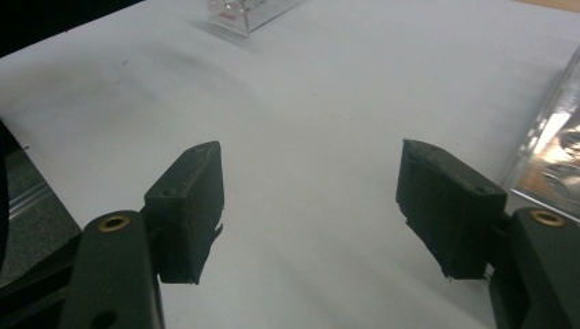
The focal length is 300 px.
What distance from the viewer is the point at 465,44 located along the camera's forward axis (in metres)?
0.31

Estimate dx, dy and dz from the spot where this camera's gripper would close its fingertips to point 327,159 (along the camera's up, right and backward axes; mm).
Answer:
(10, 20, -115)

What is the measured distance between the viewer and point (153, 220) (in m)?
0.07

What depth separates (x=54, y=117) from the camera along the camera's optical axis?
0.29 meters

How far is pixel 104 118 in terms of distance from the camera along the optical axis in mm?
282

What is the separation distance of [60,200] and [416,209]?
0.843 ft

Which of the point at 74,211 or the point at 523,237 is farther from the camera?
the point at 74,211

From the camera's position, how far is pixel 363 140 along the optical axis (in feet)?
0.78

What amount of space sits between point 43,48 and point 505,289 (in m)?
0.52

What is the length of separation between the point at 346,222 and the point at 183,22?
1.177 feet

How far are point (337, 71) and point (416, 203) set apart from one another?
23.1 centimetres

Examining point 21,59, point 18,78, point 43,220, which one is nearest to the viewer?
point 18,78

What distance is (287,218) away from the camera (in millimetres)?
198

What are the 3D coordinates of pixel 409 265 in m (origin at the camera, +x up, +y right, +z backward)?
(-0.058, 0.069, -0.171)

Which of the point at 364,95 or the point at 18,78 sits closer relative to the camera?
the point at 364,95

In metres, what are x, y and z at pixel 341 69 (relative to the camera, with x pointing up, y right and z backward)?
(0.096, 0.052, -0.301)

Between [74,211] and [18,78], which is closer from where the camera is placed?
[74,211]

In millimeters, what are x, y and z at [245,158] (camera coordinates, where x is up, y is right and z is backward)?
(5, -35, -235)

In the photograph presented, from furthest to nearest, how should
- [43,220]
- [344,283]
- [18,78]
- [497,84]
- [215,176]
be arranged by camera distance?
1. [43,220]
2. [18,78]
3. [497,84]
4. [344,283]
5. [215,176]

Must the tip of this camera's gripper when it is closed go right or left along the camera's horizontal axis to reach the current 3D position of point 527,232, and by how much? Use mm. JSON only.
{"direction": "right", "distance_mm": 41}

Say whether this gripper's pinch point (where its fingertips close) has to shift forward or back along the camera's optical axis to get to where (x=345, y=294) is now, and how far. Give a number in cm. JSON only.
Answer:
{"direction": "forward", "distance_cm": 5.2}

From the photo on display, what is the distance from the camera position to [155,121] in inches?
10.75

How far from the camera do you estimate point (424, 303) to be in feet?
0.52

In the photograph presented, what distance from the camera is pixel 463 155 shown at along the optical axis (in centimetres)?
21.8

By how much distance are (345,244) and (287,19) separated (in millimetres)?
307

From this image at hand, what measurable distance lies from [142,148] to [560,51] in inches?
15.73

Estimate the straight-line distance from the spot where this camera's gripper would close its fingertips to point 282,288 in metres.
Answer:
0.09
